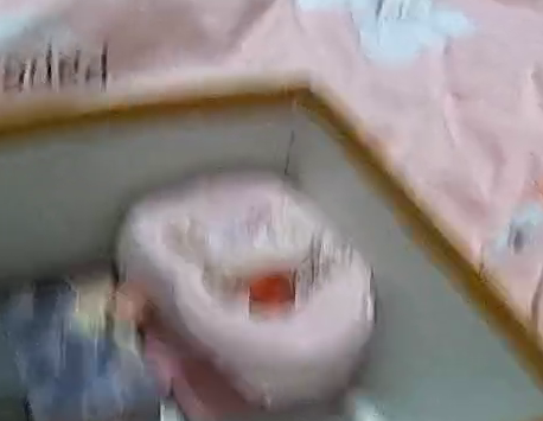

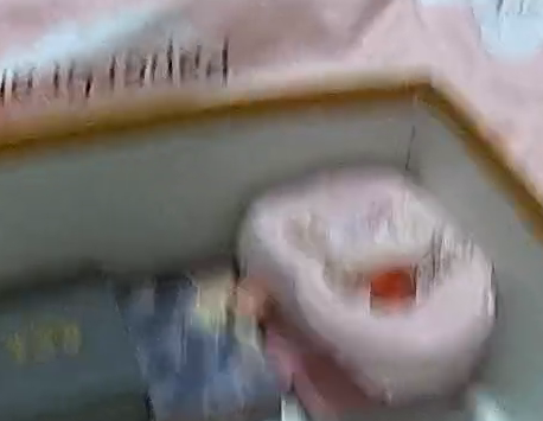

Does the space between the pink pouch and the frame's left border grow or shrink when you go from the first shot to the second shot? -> grow
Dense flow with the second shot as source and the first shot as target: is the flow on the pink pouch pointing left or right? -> left
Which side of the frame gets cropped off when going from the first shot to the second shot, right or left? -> right
